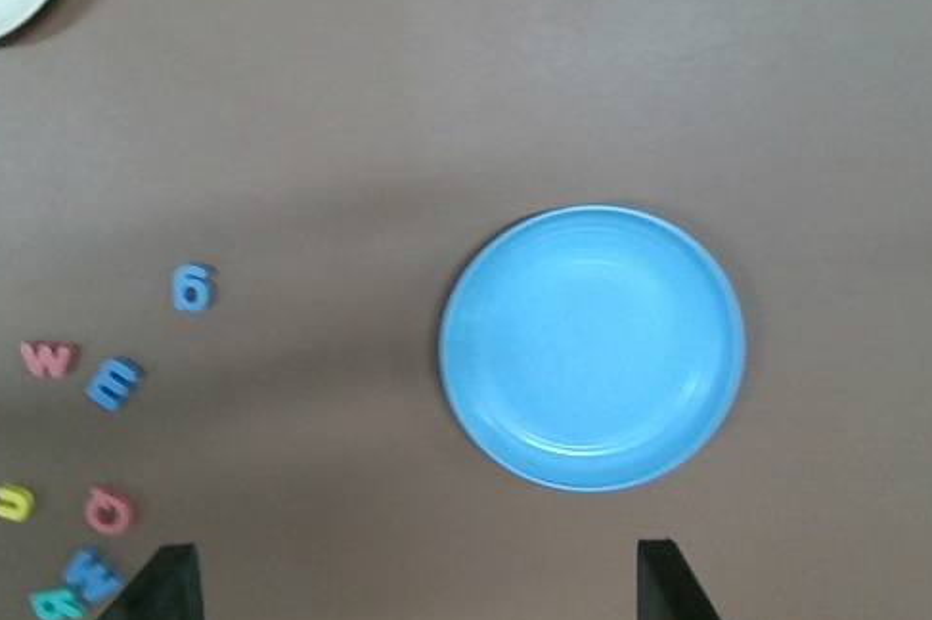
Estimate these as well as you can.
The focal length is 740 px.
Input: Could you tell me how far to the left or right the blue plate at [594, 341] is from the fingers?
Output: Maybe 99 mm to the right.
